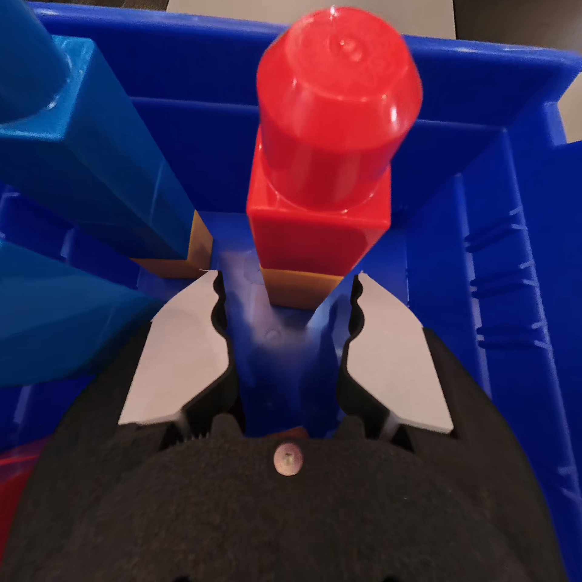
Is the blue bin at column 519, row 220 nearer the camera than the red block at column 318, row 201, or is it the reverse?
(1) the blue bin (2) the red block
2

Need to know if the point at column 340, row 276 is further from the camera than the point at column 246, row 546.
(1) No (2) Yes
2

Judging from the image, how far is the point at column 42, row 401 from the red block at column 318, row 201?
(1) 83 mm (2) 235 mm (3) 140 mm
3

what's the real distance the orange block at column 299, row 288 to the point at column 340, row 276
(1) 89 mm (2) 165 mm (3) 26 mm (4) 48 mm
3

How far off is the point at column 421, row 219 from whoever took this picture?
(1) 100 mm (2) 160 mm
2

